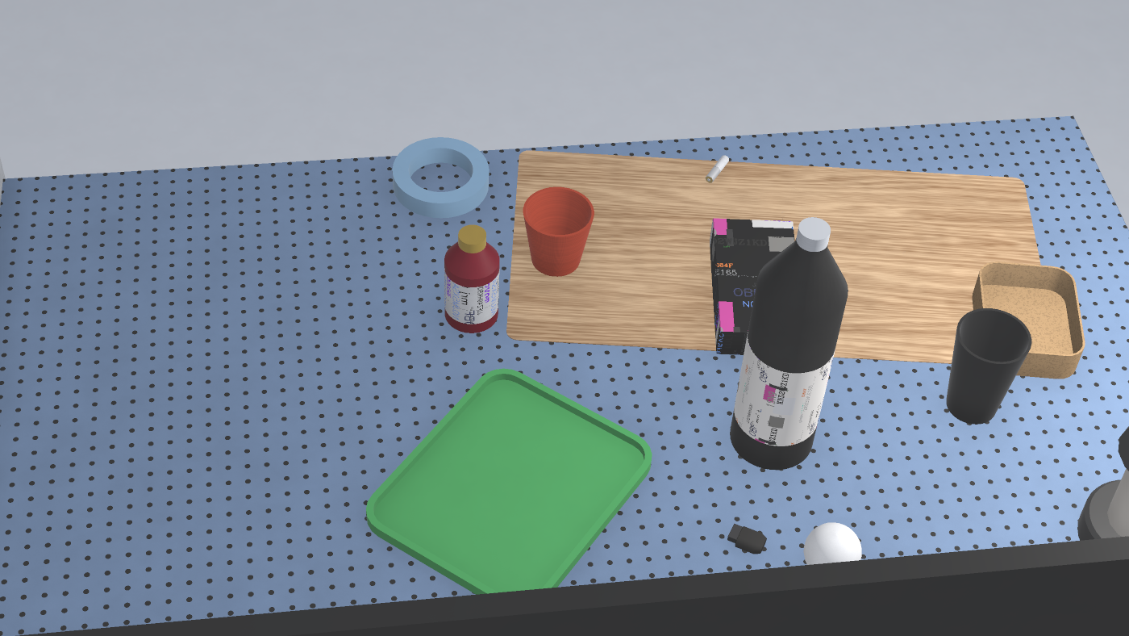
the tray seen at column 1040, row 311 distance from the ball seen at column 831, row 545 (m):
0.5
camera depth of the tray seen at column 1040, row 311 (m):
2.1
which farther the ball seen at column 831, row 545 vs pixel column 991, row 271:
pixel column 991, row 271
